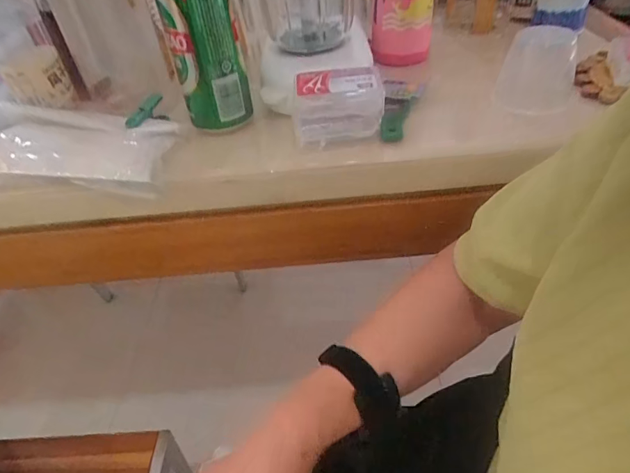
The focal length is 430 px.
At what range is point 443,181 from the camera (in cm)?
39.8

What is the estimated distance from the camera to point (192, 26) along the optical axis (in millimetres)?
360

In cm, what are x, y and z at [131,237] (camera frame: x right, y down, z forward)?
(-18.2, 0.1, 42.9)

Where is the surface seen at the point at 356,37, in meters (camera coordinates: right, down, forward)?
(0.045, -0.214, 0.467)

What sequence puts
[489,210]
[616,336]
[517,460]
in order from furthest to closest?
1. [489,210]
2. [517,460]
3. [616,336]

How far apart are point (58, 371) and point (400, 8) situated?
139.7 cm

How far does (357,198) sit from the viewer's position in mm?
407

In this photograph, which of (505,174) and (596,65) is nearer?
(505,174)

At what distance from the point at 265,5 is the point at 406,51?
0.572 ft

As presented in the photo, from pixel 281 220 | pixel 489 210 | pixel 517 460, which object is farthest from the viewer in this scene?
pixel 281 220

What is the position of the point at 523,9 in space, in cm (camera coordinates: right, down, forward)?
(28.9, -31.4, 59.9)

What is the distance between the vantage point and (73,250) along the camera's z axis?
0.437 metres

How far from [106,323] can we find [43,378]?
24.6cm

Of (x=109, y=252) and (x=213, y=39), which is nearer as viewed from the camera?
(x=213, y=39)

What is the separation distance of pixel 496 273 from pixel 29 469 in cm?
60.3

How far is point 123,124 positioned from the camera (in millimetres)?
433

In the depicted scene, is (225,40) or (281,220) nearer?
(225,40)

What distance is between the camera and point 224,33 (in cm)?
37.1

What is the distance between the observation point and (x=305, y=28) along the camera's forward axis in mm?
446

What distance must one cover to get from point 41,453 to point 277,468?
1.408ft

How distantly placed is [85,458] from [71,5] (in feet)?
1.712

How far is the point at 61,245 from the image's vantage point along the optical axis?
429 mm

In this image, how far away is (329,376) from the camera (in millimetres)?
335
